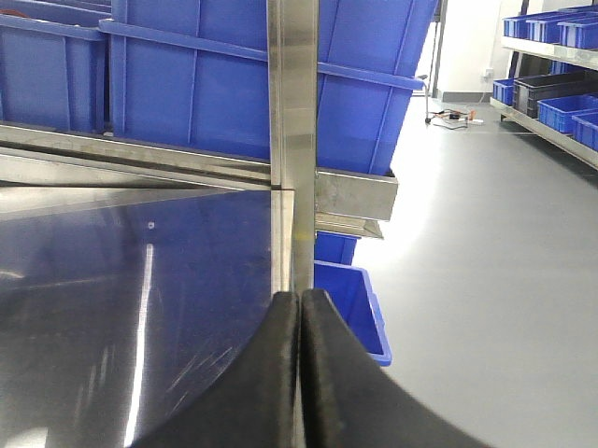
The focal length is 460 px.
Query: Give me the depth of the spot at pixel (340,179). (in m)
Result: 0.720 m from the camera.
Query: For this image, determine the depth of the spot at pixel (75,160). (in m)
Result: It's roughly 0.673 m from the lens.
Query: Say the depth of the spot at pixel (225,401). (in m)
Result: Maybe 0.069 m.
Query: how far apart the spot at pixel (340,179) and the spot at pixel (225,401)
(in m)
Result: I get 0.659 m.
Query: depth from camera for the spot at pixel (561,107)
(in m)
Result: Somewhere near 3.501 m.
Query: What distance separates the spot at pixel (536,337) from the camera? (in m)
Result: That's 1.632 m.
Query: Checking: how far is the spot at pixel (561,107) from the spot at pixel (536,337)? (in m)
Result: About 2.496 m apart.
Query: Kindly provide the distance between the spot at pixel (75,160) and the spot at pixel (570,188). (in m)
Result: It's about 3.005 m.
